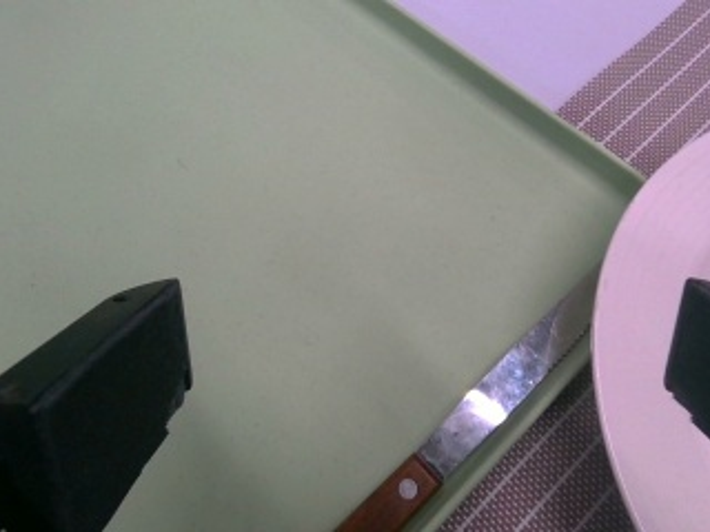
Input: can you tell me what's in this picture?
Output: a knife with a wooden handle lies along the side of a pale green tray, with a pink plate partly over its corner, a striped woven mat underneath and black gripper fingers at the edges.
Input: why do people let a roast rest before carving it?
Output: resting helps the meat hold on to its juices when it's cut.
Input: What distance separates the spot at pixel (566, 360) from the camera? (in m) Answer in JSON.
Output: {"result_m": 0.166}
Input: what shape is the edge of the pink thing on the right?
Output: its edge is curved, like part of a circle.
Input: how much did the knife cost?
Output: can't tell from the photo
